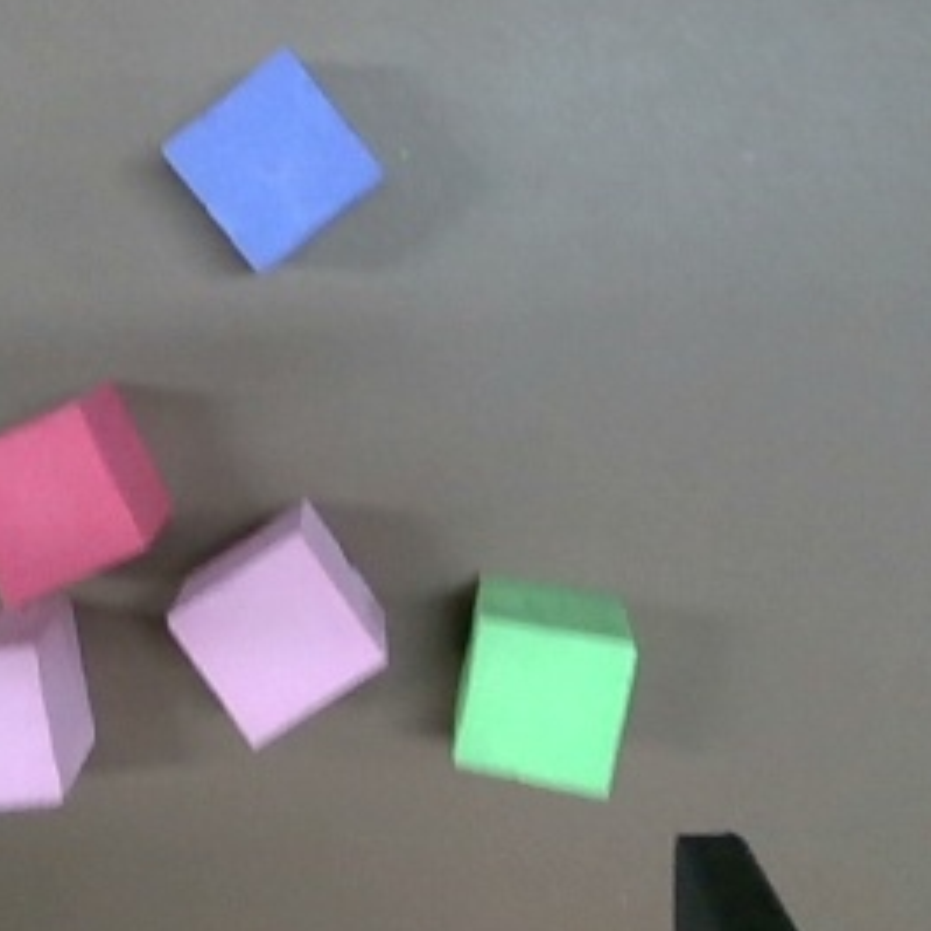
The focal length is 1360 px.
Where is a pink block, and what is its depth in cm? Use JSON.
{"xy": [61, 498], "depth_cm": 50.4}
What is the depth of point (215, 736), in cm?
57.6
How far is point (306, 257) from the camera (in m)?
0.55
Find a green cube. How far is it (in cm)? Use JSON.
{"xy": [551, 652], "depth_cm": 51.0}
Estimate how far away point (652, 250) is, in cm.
54.3
